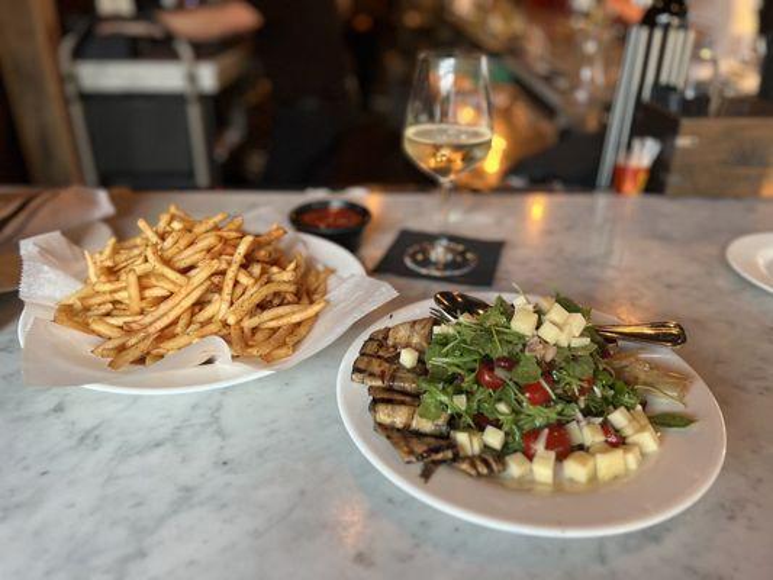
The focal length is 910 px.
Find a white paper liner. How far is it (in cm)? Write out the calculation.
Pixel: (83, 367)
Edge pixels: (31, 326), (396, 295)
Apparent span = √((396 - 31)² + (326 - 295)²) = 366 px
Physical span ≈ 28.9 cm
Depth = focal length · physical span / apparent span = 910 · 28.9 / 366 = 71.9 cm
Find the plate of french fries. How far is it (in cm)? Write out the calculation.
Pixel: (186, 303)
Edge pixels: (21, 321), (392, 289)
Apparent span = √((392 - 21)² + (321 - 289)²) = 372 px
Physical span ≈ 29.6 cm
Depth = focal length · physical span / apparent span = 910 · 29.6 / 372 = 72.4 cm
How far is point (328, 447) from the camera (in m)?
0.653
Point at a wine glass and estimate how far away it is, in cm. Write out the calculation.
Pixel: (447, 144)
Edge pixels: (438, 274), (453, 51)
Apparent span = √((453 - 438)² + (274 - 51)²) = 224 px
Physical span ≈ 21.7 cm
Depth = focal length · physical span / apparent span = 910 · 21.7 / 224 = 88.2 cm
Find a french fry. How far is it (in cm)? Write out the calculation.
Pixel: (176, 297)
Edge pixels: (129, 329), (216, 264)
Apparent span = √((216 - 129)² + (329 - 264)²) = 109 px
Physical span ≈ 8.5 cm
Depth = focal length · physical span / apparent span = 910 · 8.5 / 109 = 71.0 cm
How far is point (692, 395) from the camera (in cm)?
64.6
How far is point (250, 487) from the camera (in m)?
0.619
